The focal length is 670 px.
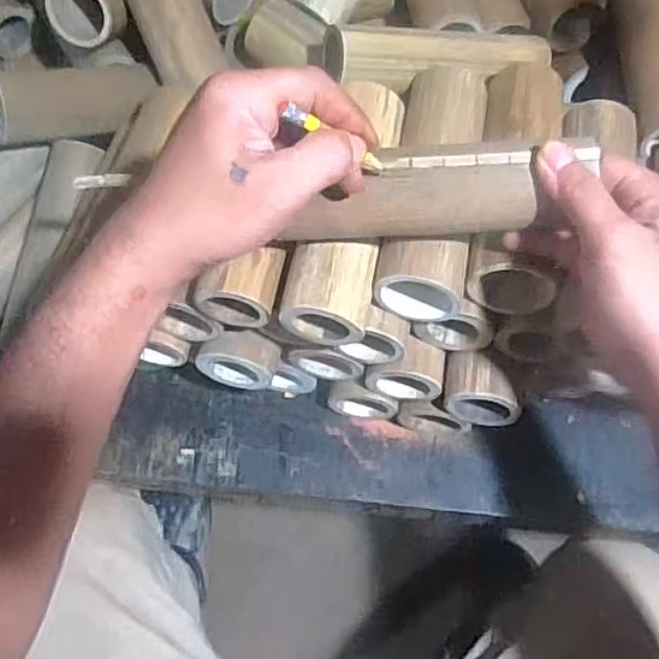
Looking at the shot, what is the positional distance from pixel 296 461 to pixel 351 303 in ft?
0.602

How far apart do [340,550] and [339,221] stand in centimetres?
73.1

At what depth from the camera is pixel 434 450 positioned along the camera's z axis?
54.3 cm

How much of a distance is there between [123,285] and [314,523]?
0.774 metres

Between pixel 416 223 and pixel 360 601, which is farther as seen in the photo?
pixel 360 601

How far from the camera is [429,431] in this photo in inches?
21.53

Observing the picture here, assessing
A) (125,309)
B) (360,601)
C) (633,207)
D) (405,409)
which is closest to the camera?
(125,309)

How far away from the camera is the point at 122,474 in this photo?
1.727 ft

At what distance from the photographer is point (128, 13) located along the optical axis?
554 millimetres

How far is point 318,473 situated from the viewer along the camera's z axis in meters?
0.531

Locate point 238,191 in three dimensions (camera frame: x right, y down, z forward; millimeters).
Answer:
(-39, -60, 286)

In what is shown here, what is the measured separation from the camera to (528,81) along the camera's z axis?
0.454 m

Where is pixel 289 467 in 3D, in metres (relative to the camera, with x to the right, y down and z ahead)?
(-0.031, 0.105, 0.534)

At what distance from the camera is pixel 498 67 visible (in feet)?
1.597

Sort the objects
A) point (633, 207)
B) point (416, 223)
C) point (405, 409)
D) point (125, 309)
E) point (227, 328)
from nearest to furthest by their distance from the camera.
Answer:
1. point (125, 309)
2. point (633, 207)
3. point (416, 223)
4. point (227, 328)
5. point (405, 409)

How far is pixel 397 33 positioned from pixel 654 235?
0.284 meters

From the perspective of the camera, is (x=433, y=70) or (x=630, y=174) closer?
(x=630, y=174)

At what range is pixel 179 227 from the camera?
11.29 inches

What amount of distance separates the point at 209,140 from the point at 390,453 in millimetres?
332

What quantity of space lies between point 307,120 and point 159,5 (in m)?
0.310

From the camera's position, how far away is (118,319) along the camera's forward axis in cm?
29.1

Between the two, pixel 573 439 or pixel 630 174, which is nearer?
pixel 630 174

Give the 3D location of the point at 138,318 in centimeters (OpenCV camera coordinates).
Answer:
(-8.3, -0.6, 29.5)
